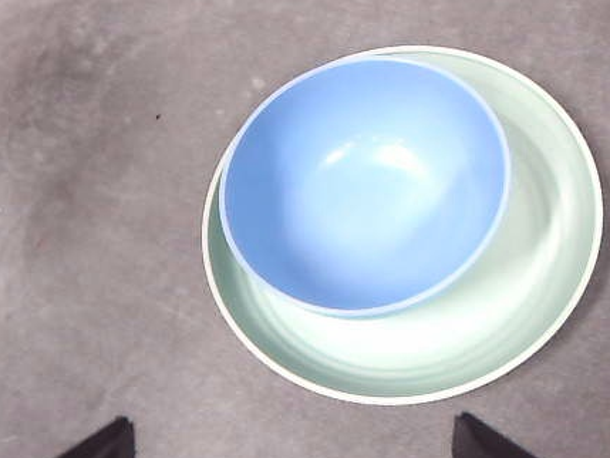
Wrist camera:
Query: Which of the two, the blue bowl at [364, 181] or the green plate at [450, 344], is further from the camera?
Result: blue bowl
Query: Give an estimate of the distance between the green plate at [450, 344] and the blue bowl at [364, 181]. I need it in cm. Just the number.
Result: 10.9
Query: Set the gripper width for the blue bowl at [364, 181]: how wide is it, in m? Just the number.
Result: 0.138
